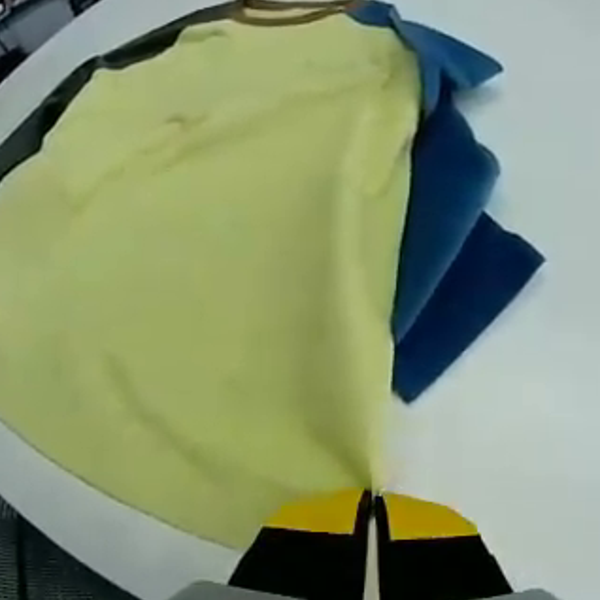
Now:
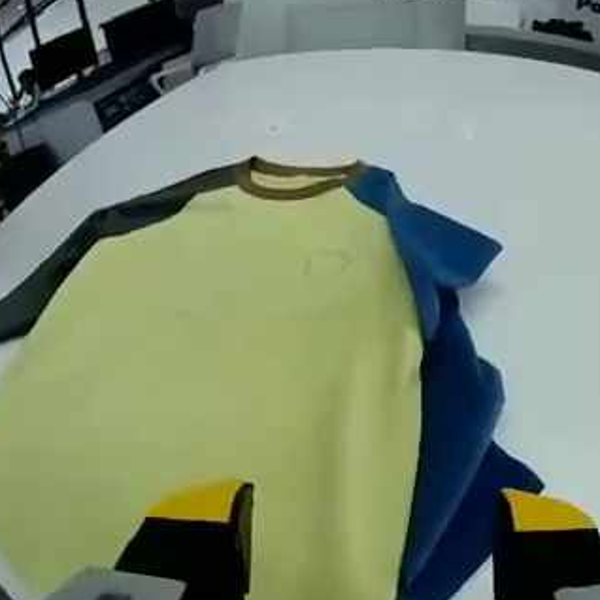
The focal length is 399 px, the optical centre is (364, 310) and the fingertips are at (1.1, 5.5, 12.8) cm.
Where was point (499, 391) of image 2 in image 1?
[494, 167]
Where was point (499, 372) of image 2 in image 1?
[495, 157]
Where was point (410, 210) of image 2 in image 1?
[410, 27]
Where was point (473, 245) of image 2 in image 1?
[475, 58]
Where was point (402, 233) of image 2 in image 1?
[403, 39]
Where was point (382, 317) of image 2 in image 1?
[377, 113]
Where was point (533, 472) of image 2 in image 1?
[530, 245]
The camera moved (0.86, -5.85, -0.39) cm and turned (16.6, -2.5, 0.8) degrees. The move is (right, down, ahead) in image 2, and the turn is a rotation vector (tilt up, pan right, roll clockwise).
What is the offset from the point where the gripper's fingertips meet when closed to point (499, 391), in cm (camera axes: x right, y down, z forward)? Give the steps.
Match in image 1: (494, 167)
Lens distortion: too large to triangulate
Depth by eye ≈ 18.9 cm
Right of the camera ≈ 6.8 cm
Down from the camera ≈ 4.0 cm
Offset = (right, down, depth) - fingertips = (6.8, 4.0, 18.9) - (1.1, 5.5, 12.8) = (5.7, -1.5, 6.1) cm
Would closing now pinch that exact spot? no
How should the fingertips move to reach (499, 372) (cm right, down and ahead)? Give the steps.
Match in image 1: (495, 157)
Lens distortion: too large to triangulate
Depth by eye ≈ 20.0 cm
Right of the camera ≈ 7.1 cm
Down from the camera ≈ 3.3 cm
Offset = (right, down, depth) - fingertips = (7.1, 3.3, 20.0) - (1.1, 5.5, 12.8) = (6.0, -2.2, 7.2) cm
Would closing now pinch that exact spot? no
